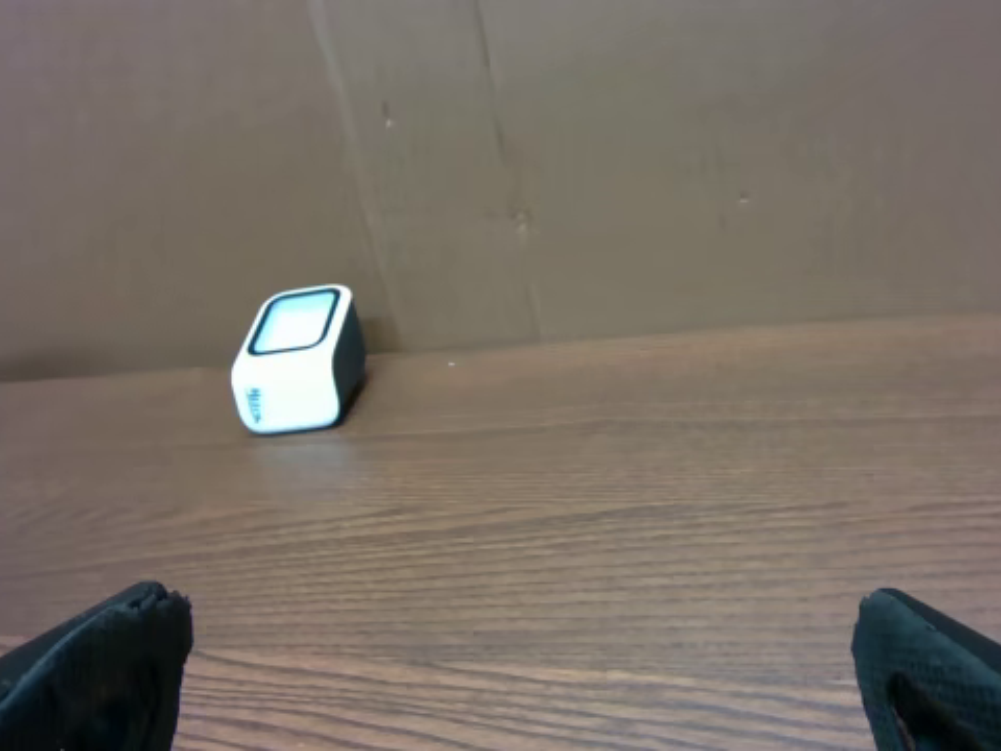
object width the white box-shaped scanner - 11cm.
